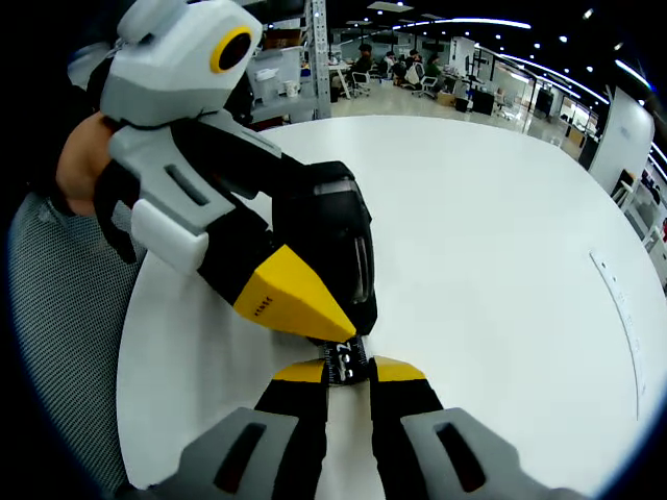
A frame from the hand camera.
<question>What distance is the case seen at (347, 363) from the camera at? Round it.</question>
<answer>11 cm</answer>
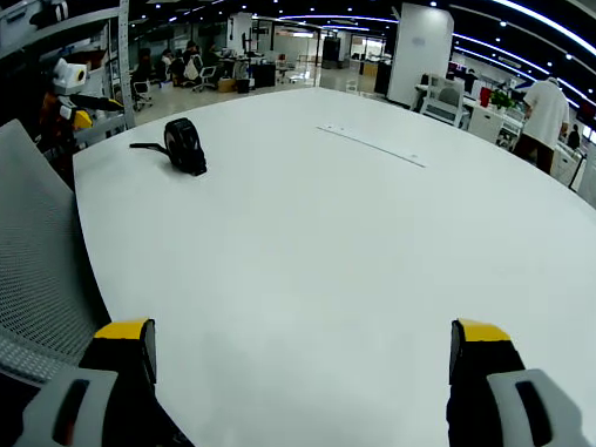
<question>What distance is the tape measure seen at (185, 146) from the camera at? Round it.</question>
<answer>37 cm</answer>
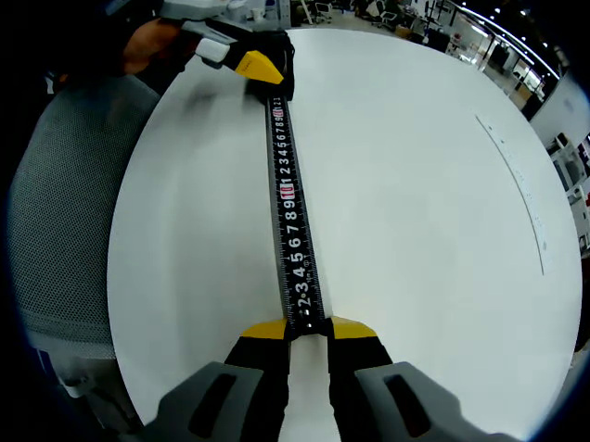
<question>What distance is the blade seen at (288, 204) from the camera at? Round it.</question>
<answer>14 cm</answer>
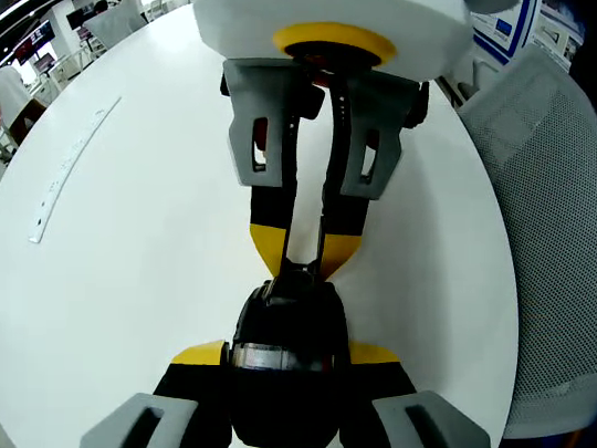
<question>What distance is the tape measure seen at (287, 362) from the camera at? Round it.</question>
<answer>7 cm</answer>
